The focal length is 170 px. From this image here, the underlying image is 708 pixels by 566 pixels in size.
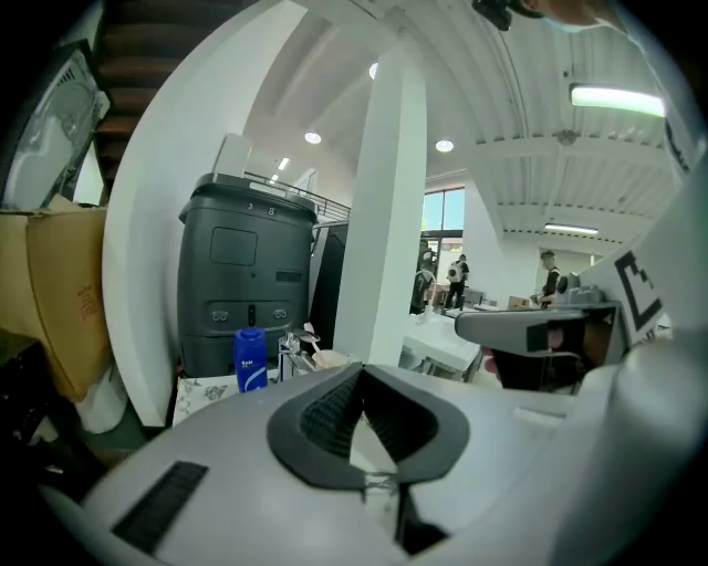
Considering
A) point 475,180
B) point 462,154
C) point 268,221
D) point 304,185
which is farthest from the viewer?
point 304,185

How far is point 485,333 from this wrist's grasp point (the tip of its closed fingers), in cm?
9.9

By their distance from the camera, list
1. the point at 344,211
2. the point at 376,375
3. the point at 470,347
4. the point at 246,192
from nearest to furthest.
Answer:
the point at 376,375 → the point at 246,192 → the point at 470,347 → the point at 344,211

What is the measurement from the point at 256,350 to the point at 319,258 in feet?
2.81

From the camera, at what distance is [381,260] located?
0.56m

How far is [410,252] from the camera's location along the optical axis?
2.065ft

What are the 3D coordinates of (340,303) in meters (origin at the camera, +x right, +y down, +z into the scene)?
(-0.075, 0.091, 0.738)

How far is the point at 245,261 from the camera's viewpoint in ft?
1.75

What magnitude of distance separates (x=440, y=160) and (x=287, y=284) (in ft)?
19.40

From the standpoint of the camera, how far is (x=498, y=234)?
12.999 ft

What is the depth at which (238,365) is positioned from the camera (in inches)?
8.92

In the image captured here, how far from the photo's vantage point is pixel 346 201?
6.17 meters

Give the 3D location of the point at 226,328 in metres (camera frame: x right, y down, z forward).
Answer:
(-0.483, 0.169, 0.513)

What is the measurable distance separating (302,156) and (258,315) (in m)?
6.15

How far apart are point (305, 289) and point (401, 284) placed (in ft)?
1.42

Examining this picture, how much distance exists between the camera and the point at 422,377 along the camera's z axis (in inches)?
3.24

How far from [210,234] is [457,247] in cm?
634.9

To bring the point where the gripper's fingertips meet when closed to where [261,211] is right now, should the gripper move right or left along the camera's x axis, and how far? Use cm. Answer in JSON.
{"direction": "left", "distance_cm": 36.1}

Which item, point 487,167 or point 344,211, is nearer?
point 487,167

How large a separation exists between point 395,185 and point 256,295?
650mm

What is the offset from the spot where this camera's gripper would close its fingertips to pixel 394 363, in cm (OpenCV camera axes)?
(15.8, 30.3, 58.1)

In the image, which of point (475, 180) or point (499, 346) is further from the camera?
point (475, 180)

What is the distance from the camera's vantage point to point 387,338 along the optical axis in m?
0.62

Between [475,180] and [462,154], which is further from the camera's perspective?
[475,180]

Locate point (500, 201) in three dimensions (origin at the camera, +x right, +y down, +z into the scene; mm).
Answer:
(2895, -1649, 2544)

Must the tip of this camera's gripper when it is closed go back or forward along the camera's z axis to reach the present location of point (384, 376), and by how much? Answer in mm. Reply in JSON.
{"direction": "back", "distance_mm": 21}

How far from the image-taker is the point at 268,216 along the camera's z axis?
56.3 cm
